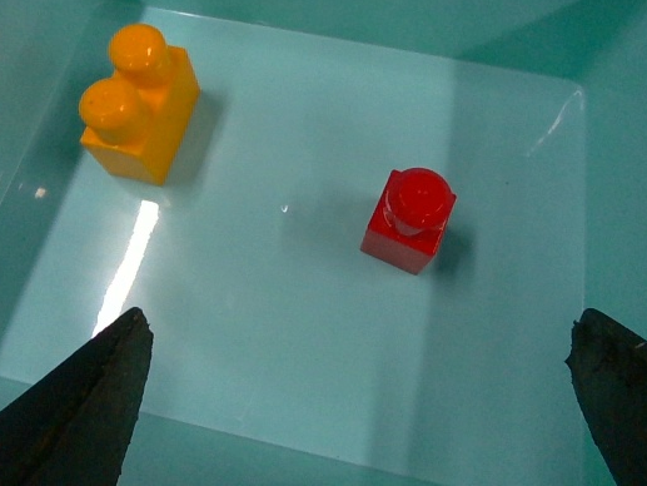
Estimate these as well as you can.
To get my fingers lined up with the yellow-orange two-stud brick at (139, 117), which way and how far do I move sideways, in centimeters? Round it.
9 centimeters left.
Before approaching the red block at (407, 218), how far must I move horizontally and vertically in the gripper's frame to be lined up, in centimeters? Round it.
3 centimeters right and 4 centimeters down.
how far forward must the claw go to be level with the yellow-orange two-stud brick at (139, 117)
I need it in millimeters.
130 millimeters.
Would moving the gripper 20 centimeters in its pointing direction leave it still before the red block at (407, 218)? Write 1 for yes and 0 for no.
0
